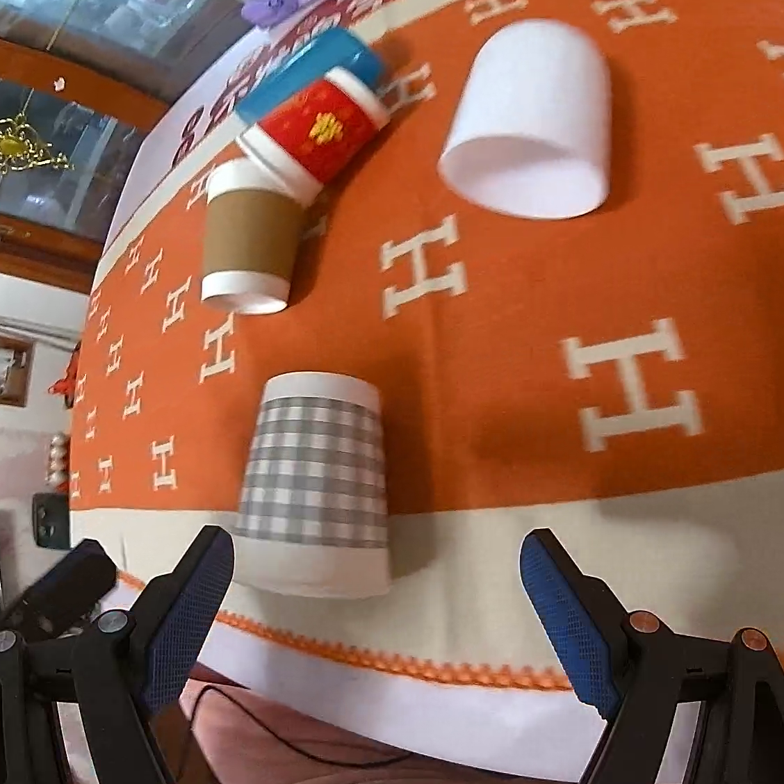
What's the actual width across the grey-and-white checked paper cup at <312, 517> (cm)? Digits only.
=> 5.7
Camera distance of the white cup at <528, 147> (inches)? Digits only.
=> 4.8
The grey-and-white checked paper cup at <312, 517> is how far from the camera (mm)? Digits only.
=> 152
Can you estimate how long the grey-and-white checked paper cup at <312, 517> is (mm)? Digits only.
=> 87
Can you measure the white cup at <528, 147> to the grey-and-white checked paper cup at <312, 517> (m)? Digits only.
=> 0.157
